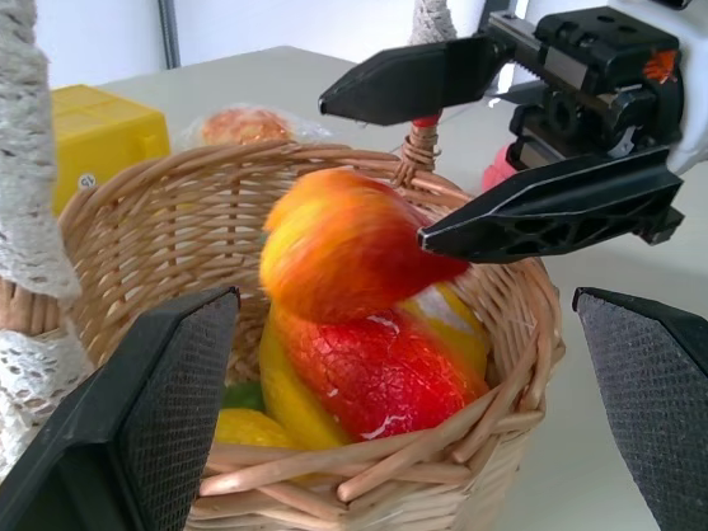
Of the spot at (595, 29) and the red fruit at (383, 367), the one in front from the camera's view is the spot at (595, 29).
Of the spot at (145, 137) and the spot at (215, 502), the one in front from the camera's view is the spot at (215, 502).
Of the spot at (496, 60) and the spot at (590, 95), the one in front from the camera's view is the spot at (590, 95).
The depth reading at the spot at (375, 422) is seventeen centimetres.
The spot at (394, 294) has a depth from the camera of eighteen centimetres.
